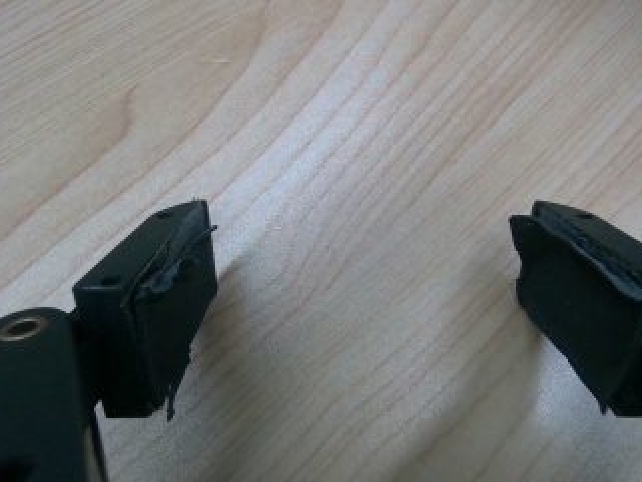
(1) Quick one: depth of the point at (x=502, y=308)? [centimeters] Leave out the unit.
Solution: 9.9
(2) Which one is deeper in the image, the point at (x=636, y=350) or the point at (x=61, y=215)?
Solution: point at (x=61, y=215)
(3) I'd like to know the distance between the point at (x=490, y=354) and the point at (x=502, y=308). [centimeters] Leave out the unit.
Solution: 1.1
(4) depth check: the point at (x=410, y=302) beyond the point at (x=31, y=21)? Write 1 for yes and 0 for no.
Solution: 0
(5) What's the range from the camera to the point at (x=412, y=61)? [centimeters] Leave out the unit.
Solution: 13.3
